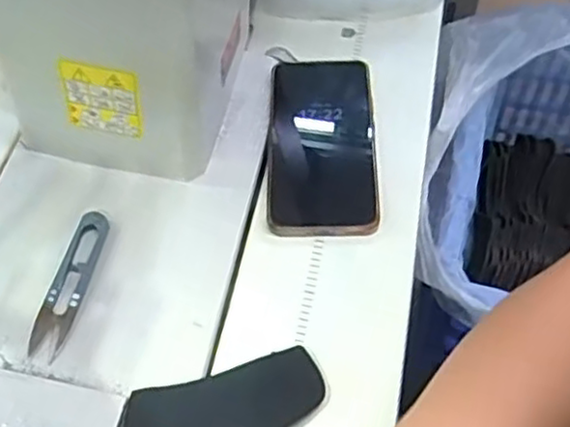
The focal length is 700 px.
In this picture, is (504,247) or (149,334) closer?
(149,334)

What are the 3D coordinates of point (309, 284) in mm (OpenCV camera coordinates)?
(17, 48, 471)

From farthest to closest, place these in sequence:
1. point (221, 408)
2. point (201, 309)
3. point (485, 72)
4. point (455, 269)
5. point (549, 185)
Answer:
point (549, 185), point (485, 72), point (455, 269), point (201, 309), point (221, 408)

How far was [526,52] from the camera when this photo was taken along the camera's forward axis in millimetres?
734

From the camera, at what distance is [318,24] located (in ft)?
1.944

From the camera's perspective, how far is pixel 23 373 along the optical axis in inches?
15.95

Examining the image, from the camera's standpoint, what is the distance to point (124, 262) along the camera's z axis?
45.4cm

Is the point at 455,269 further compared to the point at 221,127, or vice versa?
the point at 455,269

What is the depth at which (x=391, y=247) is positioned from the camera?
0.465m

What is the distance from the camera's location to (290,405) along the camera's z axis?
0.404 metres

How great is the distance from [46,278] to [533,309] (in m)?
0.292

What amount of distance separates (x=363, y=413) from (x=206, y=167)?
0.656ft

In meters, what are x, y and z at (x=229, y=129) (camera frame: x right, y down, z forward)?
(-0.041, -0.061, 0.511)

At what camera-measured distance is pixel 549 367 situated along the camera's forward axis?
345mm

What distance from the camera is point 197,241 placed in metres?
0.469

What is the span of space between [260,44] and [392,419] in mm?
322

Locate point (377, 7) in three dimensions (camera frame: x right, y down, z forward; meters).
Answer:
(0.076, -0.170, 0.579)

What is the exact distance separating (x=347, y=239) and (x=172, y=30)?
176 millimetres

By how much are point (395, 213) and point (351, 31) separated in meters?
0.193

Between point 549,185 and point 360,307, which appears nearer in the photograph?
point 360,307

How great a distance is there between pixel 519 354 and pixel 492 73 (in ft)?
1.370

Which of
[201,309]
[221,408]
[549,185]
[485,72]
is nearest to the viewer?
[221,408]

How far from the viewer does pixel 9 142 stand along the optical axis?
1.649 ft
